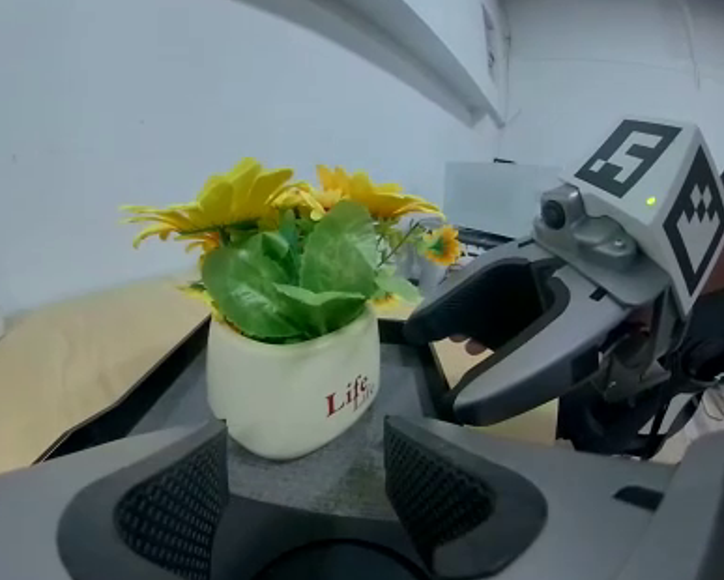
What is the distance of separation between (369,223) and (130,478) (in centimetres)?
13.6

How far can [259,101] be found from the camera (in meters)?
0.52

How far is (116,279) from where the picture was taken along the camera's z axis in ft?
1.24

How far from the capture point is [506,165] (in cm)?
89.6

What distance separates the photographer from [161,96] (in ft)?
1.17

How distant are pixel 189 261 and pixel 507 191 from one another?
0.99 meters

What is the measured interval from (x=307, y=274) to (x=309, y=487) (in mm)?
115

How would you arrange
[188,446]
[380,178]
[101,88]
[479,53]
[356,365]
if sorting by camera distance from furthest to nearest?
[479,53], [380,178], [101,88], [356,365], [188,446]

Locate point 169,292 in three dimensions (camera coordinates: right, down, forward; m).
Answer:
(-0.301, 0.006, 0.380)

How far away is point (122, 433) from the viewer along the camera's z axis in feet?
0.43

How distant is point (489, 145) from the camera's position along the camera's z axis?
223.2cm

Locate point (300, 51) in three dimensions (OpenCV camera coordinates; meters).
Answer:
(-0.134, -0.604, 0.568)

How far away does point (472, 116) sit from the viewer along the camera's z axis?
6.020ft

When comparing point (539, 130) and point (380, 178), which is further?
point (539, 130)

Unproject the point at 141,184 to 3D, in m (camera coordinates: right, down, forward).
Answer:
(-0.374, -0.184, 0.375)

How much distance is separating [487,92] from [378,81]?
1.17 m

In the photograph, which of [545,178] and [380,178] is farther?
[380,178]

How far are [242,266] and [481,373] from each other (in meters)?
0.12

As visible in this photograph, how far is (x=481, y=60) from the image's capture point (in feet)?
4.65

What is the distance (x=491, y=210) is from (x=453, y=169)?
0.22 m

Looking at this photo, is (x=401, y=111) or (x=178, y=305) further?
(x=401, y=111)

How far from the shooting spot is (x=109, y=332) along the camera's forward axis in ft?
0.85

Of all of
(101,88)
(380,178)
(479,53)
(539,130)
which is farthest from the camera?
(539,130)
